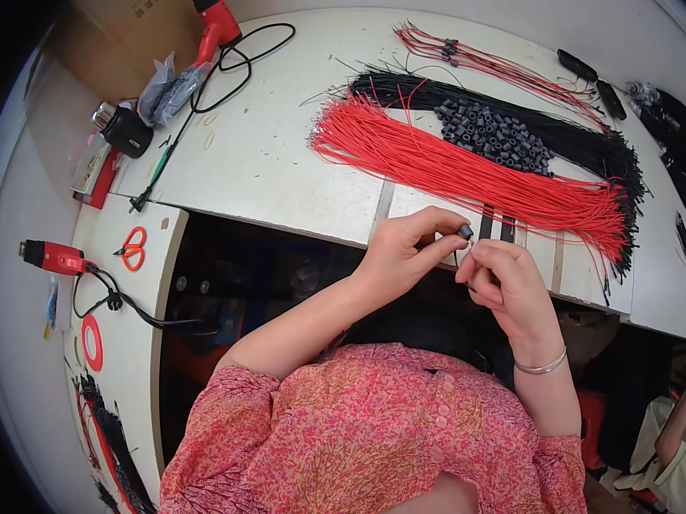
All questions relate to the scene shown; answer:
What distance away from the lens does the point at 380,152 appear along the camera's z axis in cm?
31.6

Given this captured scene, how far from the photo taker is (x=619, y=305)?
221 mm

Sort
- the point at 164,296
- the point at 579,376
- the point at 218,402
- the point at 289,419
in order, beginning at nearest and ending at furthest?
the point at 289,419
the point at 218,402
the point at 164,296
the point at 579,376

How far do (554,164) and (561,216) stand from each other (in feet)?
0.32

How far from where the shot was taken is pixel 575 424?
18.5 centimetres

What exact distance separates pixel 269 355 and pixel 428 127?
36.9 cm

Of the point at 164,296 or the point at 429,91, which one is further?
the point at 164,296

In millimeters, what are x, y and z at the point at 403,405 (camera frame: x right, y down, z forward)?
(52, 137, 210)

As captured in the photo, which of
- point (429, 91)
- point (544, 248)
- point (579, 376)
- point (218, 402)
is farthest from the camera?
point (579, 376)

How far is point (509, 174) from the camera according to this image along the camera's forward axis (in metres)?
0.28

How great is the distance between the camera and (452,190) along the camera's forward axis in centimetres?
29.7

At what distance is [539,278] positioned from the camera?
0.20m

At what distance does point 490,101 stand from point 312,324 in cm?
40.6

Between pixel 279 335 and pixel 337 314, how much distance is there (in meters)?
0.08

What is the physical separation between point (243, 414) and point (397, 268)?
0.20m

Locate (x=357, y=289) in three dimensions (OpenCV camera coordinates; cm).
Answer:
(1.5, 3.4, 27.1)

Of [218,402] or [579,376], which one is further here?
[579,376]

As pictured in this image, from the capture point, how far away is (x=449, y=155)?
0.977ft

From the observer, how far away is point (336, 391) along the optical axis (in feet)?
0.74

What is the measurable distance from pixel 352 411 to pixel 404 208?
233 mm

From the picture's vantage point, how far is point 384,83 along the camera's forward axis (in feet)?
1.08

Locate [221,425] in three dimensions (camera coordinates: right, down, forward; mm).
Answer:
(-112, 143, 176)

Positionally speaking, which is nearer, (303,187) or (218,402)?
(218,402)
